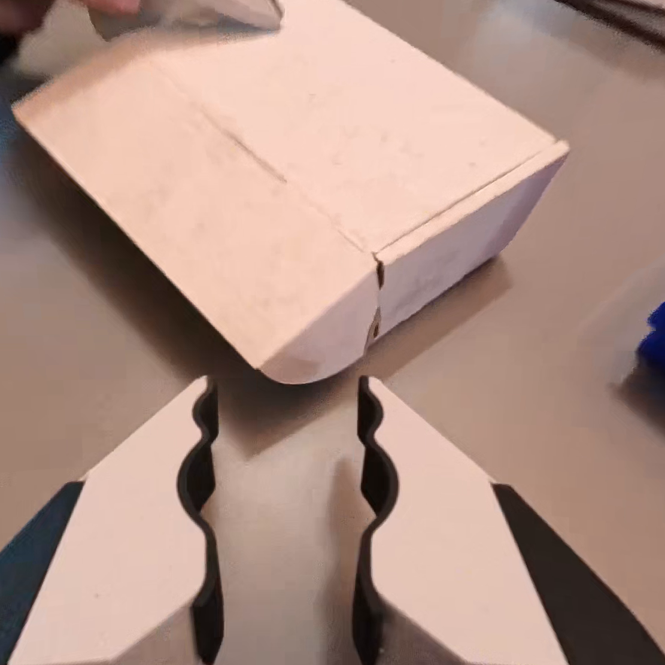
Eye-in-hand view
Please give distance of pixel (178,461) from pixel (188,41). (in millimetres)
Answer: Around 190 mm, point to point.
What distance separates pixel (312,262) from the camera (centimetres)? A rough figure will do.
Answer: 16 cm or so.
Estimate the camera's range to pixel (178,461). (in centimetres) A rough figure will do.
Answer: Estimated at 9 cm.
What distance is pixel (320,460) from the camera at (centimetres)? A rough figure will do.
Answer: Roughly 17 cm.
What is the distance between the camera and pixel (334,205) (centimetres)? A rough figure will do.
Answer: Roughly 17 cm from the viewpoint.
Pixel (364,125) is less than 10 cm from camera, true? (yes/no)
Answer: no
